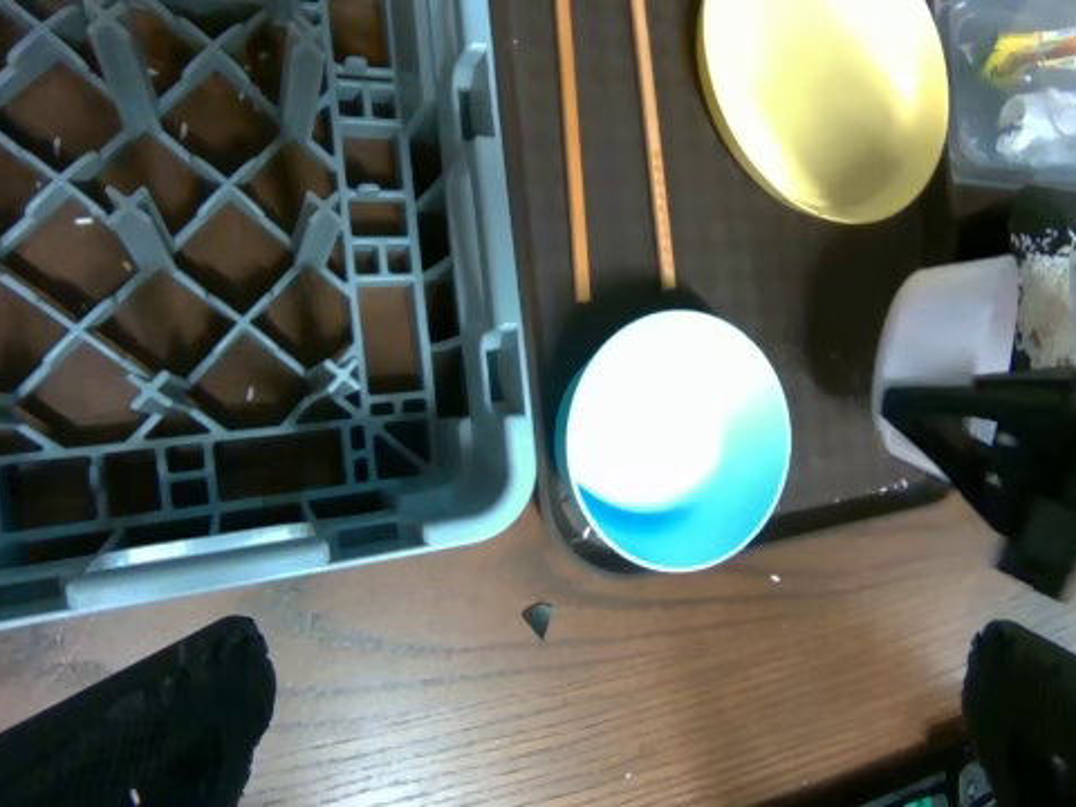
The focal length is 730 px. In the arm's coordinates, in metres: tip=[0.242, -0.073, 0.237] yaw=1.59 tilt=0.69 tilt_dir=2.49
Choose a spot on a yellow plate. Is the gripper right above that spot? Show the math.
Yellow plate: pixel (823, 68)
Where the gripper would land: (384, 534)
Error right in the picture ≈ 0.262 m
Error up in the picture ≈ 0.258 m
Picture right, in the arm's axes = (cos(yaw), sin(yaw)) = (cos(1.59), sin(1.59)) = (-0.019, 1.000)
Picture up, in the arm's axes = (-sin(yaw), cos(yaw)) = (-1.000, -0.019)
Move = error right × picture right + error up × picture up = 0.262 × (-0.019, 1.000) + 0.258 × (-1.000, -0.019) = (-0.263, 0.257) m
Target = tip + move = (0.242, -0.073) + (-0.263, 0.257) = (-0.021, 0.184) m
Length of the move = √((-0.263)² + 0.257²) = 0.368 m
Lined up (within 0.02 m)? 0.368 ≥ 0.02, so no
